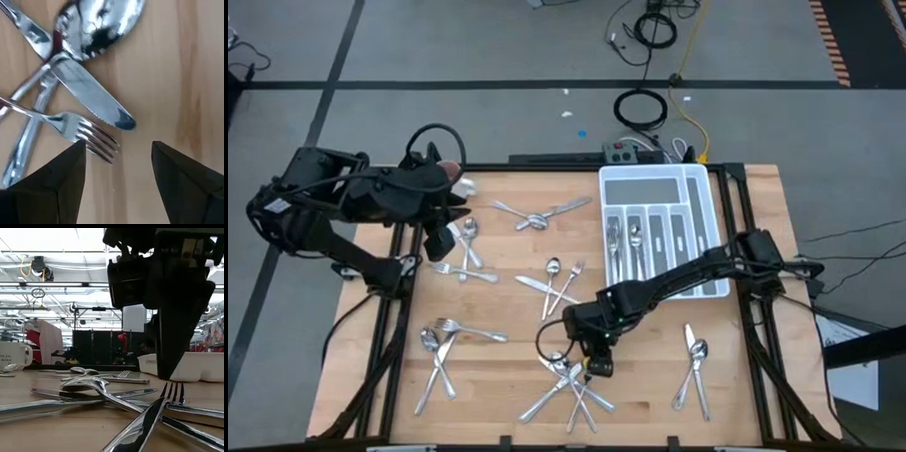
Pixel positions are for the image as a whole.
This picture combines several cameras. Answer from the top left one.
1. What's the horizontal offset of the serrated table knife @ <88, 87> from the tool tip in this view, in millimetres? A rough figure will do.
Left by 18 millimeters.
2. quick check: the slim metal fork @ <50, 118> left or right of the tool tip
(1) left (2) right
1
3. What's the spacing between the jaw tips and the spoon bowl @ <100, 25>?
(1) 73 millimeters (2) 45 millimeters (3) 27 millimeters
1
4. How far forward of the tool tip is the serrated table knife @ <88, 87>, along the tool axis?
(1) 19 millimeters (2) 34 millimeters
2
